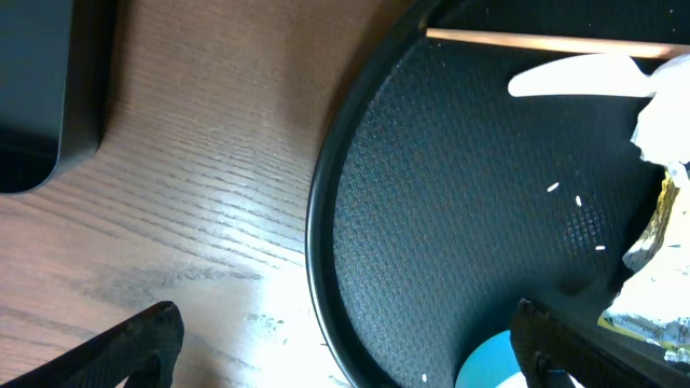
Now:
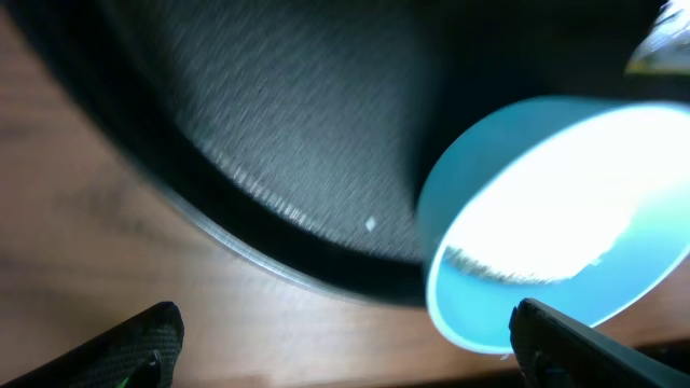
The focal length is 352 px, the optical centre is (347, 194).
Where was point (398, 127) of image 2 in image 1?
[458, 323]
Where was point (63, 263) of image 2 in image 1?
[230, 354]
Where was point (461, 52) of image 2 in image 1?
[502, 291]
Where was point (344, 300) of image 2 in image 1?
out of view
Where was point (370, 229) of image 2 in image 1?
[424, 380]
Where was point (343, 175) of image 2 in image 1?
[418, 342]
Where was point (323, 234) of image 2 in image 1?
[394, 377]
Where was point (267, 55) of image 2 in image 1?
[401, 272]
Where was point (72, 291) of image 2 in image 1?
[223, 374]
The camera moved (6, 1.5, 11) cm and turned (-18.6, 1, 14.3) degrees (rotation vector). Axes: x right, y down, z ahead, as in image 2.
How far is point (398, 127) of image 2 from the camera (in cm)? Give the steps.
In image 1: (458, 323)
Lens distortion: small
Corrected for the turn = (458, 323) rotated by (18.6, -1, -14.3) degrees = (459, 176)
Disparity in x = 459 - 398 = 61 px
Pixels from centre = 459 - 347 = 112 px
Depth = (focal length * move right - pixels from centre * move ahead) / disparity = (352 * 6 - 112 * 11) / 61 = (2112 - 1232) / 61 = 880 / 61 = 14.4 cm
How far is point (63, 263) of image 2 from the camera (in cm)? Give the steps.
In image 1: (230, 354)
Lens distortion: small
Corrected for the turn = (230, 354) rotated by (18.6, -1, -14.3) degrees = (261, 253)
Disparity in x = 261 - 63 = 198 px
Pixels from centre = 261 - 347 = -86 px
Depth = (focal length * move right - pixels from centre * move ahead) / disparity = (352 * 6 - (-86) * 11) / 198 = (2112 - (-946)) / 198 = 3058 / 198 = 15.4 cm
